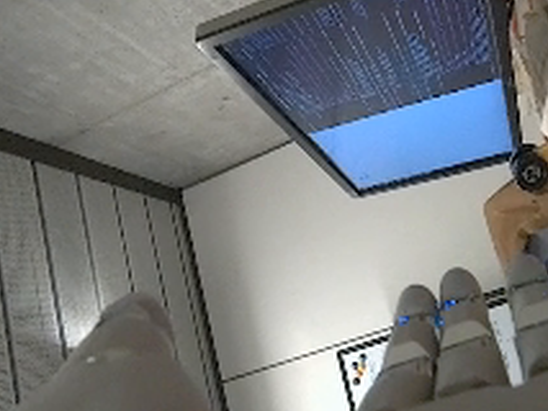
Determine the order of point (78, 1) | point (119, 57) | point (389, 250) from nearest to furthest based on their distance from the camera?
point (78, 1) < point (119, 57) < point (389, 250)

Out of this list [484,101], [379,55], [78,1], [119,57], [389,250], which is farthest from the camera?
[389,250]

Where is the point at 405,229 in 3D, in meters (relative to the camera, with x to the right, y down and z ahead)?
(0.551, 0.097, 2.305)

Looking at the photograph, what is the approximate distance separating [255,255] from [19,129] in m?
1.051

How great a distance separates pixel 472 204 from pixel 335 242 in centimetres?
58.8

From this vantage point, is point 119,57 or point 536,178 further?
point 119,57

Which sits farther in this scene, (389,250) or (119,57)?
(389,250)

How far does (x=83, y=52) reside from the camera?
68.02 inches

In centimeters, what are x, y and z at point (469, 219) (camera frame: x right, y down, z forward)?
(78.4, 5.5, 219.4)

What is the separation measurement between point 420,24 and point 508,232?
3.783 feet

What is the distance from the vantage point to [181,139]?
235.2 centimetres

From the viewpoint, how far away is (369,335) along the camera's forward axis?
7.489 feet

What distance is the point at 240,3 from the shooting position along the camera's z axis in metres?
1.686

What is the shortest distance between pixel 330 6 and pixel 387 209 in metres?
1.731

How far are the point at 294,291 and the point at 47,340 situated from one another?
1.017 meters

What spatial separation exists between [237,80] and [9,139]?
1426 mm

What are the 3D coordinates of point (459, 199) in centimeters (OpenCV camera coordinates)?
(75.3, -2.0, 223.1)

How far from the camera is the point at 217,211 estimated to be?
8.880ft

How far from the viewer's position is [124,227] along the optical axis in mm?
2353

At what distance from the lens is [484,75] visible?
85.7 centimetres

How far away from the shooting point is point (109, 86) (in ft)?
6.227

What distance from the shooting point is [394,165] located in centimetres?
113.2
